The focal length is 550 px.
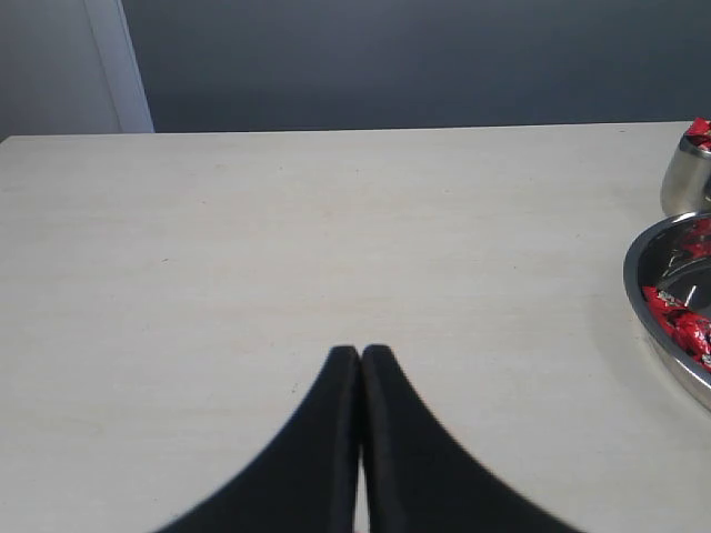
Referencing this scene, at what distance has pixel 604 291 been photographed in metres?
0.432

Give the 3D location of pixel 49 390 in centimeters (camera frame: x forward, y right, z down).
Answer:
(35.5, -19.5, 9.5)

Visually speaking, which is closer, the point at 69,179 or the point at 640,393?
the point at 640,393

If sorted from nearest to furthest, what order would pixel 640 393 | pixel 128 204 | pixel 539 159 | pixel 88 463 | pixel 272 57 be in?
pixel 88 463
pixel 640 393
pixel 128 204
pixel 539 159
pixel 272 57

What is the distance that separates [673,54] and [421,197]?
60.0 centimetres

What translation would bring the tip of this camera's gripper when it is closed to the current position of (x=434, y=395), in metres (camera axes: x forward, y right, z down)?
(0.228, 0.050, 0.066)

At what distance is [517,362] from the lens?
371 millimetres

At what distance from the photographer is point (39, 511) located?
28.6cm

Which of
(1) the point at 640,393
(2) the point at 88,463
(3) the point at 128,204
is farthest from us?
(3) the point at 128,204

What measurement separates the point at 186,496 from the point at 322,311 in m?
0.163

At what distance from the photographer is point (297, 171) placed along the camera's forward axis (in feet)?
1.992

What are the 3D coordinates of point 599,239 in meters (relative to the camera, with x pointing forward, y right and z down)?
(0.494, 0.221, -0.002)

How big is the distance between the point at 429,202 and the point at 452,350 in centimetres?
20.5

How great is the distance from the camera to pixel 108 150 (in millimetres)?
656

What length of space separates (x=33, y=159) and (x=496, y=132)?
551 mm

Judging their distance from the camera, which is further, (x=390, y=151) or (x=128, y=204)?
(x=390, y=151)

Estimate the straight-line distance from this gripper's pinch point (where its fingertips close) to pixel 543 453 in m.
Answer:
0.237

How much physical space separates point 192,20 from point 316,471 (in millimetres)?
872

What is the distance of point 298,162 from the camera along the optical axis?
62.5 cm

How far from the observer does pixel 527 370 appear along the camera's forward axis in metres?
0.365

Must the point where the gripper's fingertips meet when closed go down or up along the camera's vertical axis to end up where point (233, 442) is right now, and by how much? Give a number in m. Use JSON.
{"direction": "down", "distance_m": 0.084}

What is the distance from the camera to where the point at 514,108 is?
92.7cm

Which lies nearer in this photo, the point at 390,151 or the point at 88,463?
the point at 88,463

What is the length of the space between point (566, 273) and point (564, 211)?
0.337 feet

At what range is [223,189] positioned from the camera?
0.576 meters

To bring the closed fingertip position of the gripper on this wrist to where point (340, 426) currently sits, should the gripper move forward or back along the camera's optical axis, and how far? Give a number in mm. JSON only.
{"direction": "back", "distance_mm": 36}

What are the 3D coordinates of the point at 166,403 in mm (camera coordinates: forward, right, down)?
(344, -117, 101)
